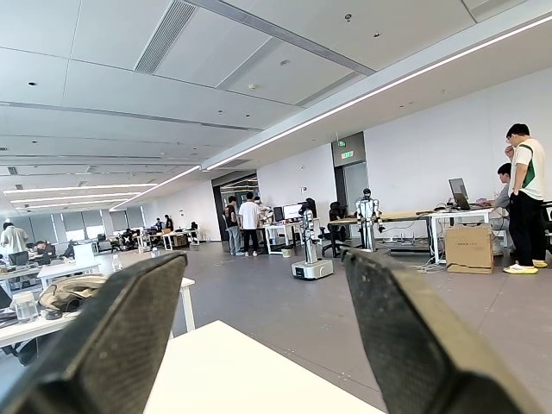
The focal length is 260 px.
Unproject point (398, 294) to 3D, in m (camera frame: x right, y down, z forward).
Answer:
(0.032, 0.016, 0.066)

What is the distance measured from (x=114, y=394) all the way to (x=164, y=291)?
0.028 metres

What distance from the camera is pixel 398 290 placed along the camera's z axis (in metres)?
0.066

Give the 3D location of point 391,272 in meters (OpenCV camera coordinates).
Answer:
(0.032, 0.011, 0.070)

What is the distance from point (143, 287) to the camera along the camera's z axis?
2.74 inches

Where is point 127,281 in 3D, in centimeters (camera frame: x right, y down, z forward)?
(-3.7, 1.3, 6.8)

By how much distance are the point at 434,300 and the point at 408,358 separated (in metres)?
0.015

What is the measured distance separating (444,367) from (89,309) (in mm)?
80

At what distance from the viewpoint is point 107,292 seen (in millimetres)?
65

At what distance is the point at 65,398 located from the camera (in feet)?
0.160

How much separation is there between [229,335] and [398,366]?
30.85 inches

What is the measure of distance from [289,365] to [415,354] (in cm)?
58.1

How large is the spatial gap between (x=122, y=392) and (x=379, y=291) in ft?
0.222

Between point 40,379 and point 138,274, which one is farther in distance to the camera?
point 138,274

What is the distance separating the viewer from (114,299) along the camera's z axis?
0.062 meters

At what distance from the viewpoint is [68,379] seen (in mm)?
49

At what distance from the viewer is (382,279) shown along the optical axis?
70 mm

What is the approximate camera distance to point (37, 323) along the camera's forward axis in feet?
3.751

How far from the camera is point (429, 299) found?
64 millimetres
